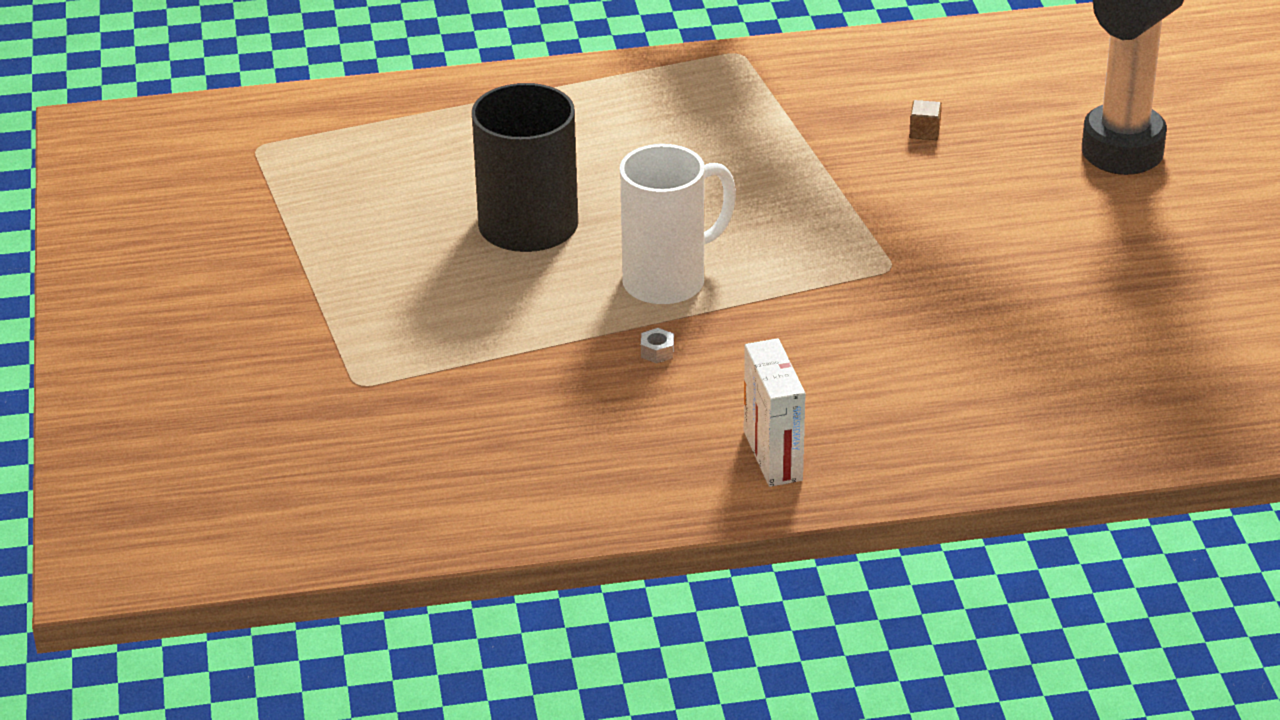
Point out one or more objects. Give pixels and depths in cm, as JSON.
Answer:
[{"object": "box", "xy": [774, 412], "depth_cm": 209.6}, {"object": "mug", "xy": [667, 221], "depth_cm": 227.2}]

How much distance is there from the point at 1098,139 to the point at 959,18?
0.906ft

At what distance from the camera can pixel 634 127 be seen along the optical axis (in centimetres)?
253.2

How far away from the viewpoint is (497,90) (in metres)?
2.374

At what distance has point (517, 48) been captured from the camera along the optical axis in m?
4.417

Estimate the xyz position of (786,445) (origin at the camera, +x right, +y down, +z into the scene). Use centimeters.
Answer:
(11.0, 6.4, 211.8)

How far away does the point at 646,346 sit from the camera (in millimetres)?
2257

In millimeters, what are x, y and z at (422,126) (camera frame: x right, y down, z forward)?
(-196, -210, 2538)

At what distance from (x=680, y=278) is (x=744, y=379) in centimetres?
17.8

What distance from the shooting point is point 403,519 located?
2.116 meters

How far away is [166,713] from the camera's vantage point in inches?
128.87

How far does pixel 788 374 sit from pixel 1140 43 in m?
0.508

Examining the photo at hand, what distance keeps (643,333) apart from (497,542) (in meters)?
0.260

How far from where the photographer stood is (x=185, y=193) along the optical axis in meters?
2.461

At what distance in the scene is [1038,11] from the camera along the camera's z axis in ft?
8.801

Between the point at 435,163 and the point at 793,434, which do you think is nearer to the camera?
the point at 793,434

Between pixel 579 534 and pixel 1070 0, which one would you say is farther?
pixel 1070 0
